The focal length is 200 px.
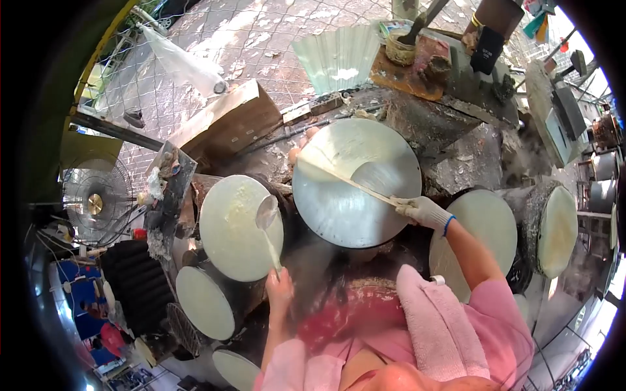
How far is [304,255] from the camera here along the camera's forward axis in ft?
4.592

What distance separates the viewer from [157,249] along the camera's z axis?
718 millimetres

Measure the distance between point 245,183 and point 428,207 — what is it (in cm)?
57.5

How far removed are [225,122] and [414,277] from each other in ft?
5.277

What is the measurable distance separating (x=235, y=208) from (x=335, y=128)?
0.434 m

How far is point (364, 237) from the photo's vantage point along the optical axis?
57.7cm

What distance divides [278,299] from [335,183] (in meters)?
0.352

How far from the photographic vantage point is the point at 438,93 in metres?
0.421

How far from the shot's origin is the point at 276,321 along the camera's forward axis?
1.345 feet

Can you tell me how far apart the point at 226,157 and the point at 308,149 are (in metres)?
1.226

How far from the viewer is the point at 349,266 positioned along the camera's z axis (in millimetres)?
1306

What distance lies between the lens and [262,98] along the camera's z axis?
126.0cm

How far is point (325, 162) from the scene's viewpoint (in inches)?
22.58

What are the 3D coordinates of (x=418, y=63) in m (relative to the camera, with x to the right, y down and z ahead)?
(0.260, -0.418, 0.422)

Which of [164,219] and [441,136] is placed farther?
[164,219]

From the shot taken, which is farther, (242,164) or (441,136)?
(242,164)

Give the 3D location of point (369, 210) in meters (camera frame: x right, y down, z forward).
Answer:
(0.120, 0.006, 0.569)

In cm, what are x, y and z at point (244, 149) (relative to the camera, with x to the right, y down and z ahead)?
(-68.6, -47.7, 148.9)

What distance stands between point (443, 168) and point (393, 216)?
986mm

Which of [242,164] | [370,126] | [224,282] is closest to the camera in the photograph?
[370,126]

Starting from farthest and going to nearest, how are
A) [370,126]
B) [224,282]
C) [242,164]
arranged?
[242,164]
[224,282]
[370,126]

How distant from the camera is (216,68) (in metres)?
0.781

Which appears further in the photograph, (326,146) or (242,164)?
(242,164)
